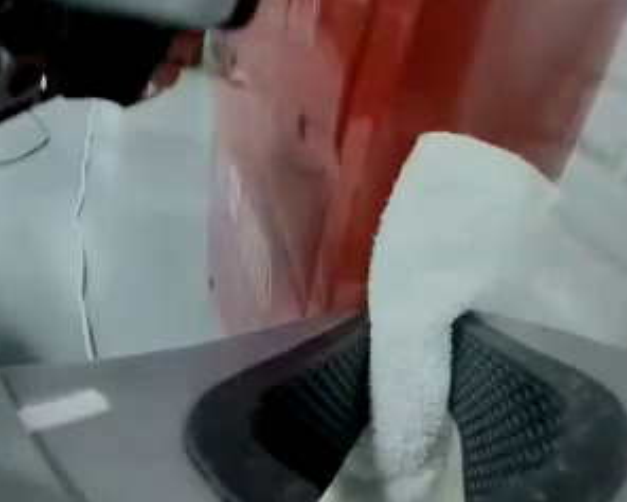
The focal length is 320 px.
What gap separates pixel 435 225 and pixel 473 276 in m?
0.022

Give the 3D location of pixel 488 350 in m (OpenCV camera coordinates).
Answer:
(0.047, 0.031, 0.085)

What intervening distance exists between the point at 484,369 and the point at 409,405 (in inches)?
1.24

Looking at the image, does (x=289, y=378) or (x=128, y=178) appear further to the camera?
(x=128, y=178)

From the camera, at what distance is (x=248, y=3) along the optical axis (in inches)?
3.61

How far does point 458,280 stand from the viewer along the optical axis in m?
0.101

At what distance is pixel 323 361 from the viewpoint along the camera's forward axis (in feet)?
0.287

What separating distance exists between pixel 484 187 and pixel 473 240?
0.019 metres

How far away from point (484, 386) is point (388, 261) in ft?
0.162

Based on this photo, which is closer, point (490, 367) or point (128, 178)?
point (490, 367)

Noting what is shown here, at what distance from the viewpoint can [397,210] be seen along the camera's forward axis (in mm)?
104

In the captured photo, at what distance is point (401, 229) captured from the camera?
10.4 cm

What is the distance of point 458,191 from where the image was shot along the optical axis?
9.7cm

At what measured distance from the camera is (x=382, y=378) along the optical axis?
0.363 feet

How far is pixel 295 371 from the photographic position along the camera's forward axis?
0.262 ft

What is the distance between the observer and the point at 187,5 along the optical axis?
0.268 ft

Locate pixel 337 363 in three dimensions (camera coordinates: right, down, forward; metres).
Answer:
(0.006, 0.032, 0.096)

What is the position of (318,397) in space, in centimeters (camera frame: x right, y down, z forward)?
(0.0, 4.0, 9.0)

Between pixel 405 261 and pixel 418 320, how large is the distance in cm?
2.0

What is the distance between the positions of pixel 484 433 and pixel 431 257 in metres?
0.060

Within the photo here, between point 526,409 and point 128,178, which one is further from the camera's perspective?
point 128,178
